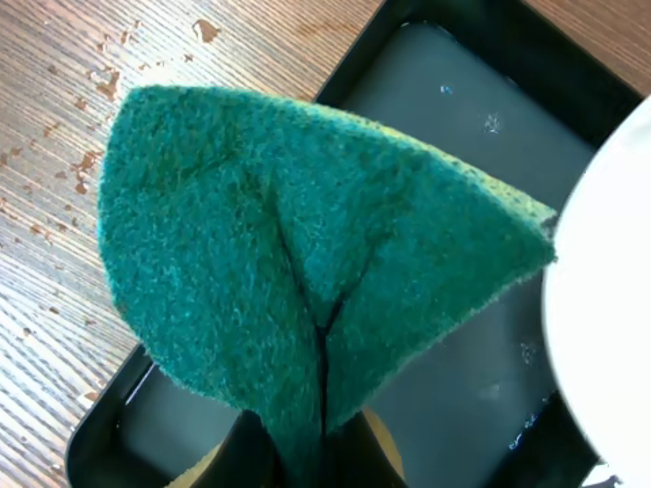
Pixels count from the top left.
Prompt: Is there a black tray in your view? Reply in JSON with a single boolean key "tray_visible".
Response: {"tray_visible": true}

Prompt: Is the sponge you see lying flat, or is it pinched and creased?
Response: Pinched and creased

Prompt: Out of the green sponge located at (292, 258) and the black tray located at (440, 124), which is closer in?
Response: the green sponge

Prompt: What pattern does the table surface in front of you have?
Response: The table has a streaky wood-grain pattern.

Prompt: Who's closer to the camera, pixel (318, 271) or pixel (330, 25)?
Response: pixel (318, 271)

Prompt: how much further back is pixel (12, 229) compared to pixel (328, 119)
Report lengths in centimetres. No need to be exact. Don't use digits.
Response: thirteen centimetres

